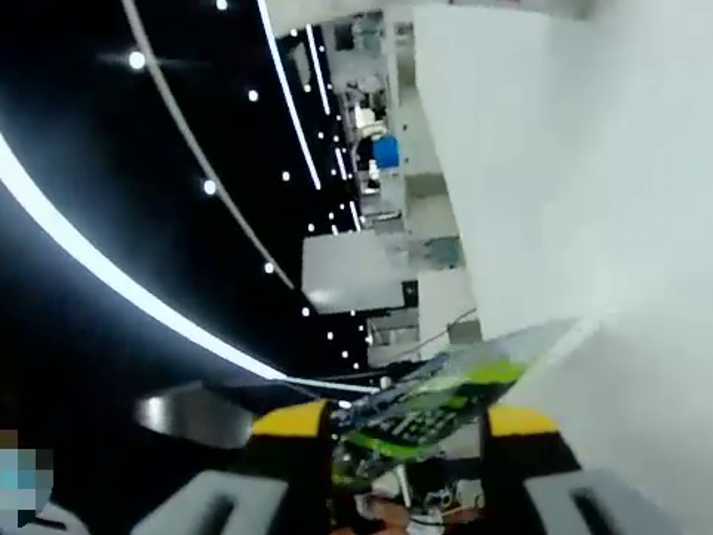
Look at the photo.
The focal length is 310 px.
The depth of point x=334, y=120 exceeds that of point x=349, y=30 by 5.5 feet.
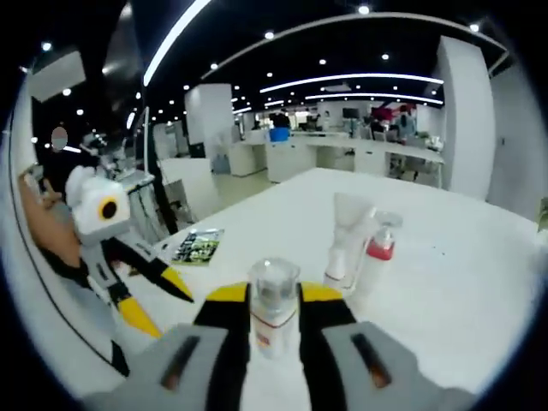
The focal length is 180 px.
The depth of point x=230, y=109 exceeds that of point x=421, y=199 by 12.3 feet.
